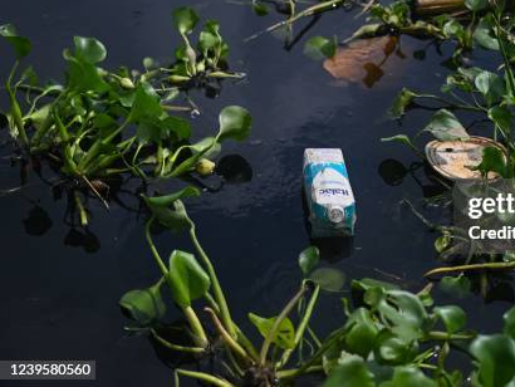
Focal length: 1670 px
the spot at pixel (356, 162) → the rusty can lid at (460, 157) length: 0.7 ft.
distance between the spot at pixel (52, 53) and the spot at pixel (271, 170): 2.0 ft.
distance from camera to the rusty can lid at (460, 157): 11.0 ft.
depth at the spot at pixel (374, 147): 11.2 ft.
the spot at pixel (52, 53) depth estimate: 11.9 ft.
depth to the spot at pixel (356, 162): 11.1 ft.
